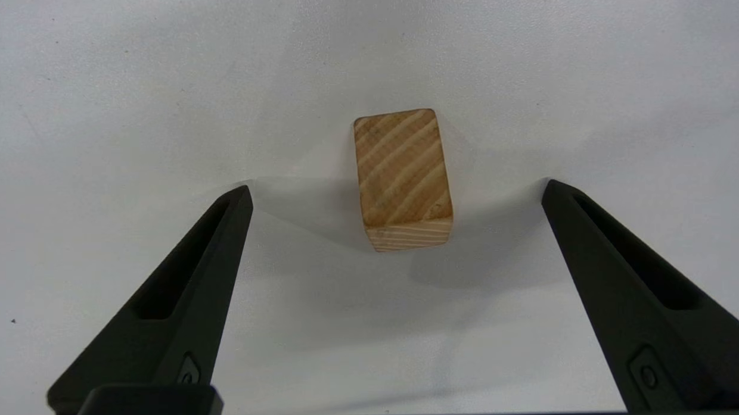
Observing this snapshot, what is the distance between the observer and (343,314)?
0.500 feet

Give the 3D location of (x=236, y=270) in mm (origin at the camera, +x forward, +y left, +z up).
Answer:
(105, 36, -17)

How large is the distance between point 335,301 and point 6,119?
4.80 inches

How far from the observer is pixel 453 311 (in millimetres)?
150

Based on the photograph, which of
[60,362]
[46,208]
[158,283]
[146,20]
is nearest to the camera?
[158,283]

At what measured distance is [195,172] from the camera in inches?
4.98

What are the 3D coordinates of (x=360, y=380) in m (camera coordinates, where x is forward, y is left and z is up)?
(0.169, 0.004, -0.077)

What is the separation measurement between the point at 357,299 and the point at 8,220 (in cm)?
12.8

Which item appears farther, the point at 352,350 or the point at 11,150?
the point at 352,350

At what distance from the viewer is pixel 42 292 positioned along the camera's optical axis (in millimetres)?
152

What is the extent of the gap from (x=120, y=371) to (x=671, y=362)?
97 millimetres

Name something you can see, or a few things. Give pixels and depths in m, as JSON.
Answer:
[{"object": "triangular building blocks", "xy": [401, 178], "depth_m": 0.108}]

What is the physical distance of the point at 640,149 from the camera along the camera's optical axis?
11.9cm

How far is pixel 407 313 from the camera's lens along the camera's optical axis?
0.15m

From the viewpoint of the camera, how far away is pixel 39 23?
10.8cm

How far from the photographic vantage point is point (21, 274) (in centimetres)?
14.8

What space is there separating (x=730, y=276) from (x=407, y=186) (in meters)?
0.13

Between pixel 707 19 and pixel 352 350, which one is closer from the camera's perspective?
pixel 707 19
